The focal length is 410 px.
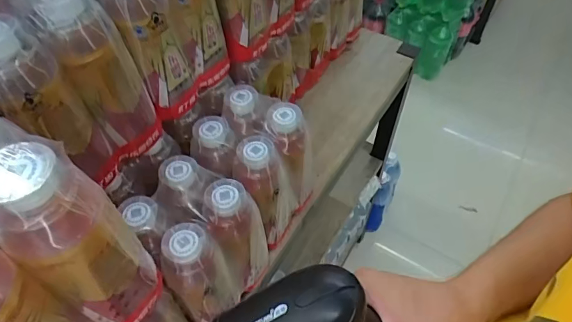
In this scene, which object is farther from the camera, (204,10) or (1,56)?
(204,10)

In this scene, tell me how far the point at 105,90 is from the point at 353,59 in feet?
1.885

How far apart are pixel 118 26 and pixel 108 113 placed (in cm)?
8.6

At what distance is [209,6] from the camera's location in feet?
1.534

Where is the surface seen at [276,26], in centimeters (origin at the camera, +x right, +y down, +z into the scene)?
(-1.3, -19.3, 59.3)

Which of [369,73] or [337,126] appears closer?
[337,126]

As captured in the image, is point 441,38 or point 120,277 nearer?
point 120,277

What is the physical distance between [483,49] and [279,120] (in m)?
2.521

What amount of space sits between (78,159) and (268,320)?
0.267 m

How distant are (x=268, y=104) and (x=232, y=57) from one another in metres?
0.086

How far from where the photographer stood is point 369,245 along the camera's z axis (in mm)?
1744

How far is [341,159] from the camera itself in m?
0.704

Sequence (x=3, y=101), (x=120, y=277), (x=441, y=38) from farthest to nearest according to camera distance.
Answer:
(x=441, y=38), (x=3, y=101), (x=120, y=277)

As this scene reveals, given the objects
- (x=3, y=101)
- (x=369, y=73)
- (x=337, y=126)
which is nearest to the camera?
(x=3, y=101)

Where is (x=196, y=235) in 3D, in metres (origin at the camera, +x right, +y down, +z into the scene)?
(-0.089, 0.074, 0.411)

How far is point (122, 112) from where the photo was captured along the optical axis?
42.7 centimetres

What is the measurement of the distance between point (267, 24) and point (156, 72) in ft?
0.627

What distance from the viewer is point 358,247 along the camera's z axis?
1.743 meters

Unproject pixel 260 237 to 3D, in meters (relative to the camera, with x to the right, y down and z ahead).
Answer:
(-0.031, 0.092, 0.501)

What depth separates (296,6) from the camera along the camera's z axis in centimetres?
62.9

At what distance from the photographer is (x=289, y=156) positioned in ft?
1.737

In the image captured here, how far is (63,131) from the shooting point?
0.373m

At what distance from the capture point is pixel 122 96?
0.420m
